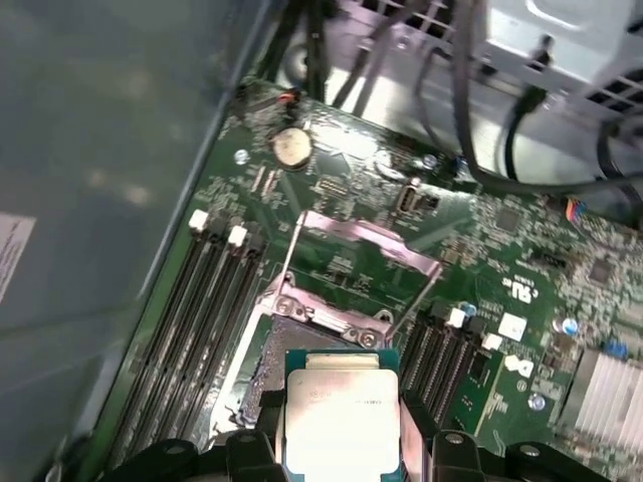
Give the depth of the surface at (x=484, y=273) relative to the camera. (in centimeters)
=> Approximately 21.4 cm.
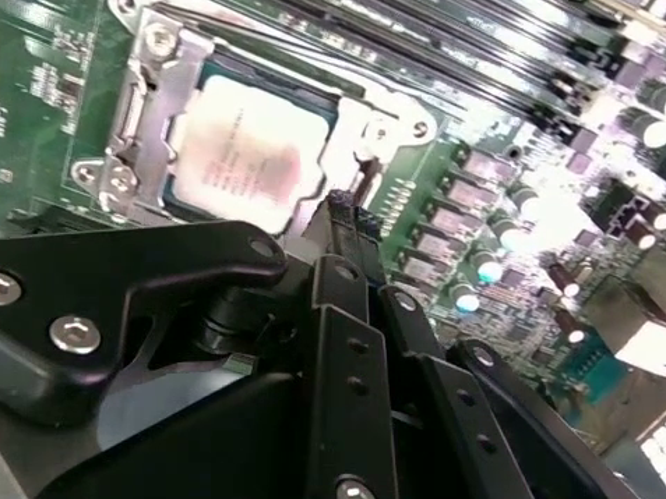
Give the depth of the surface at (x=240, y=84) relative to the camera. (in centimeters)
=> Approximately 16.1 cm.
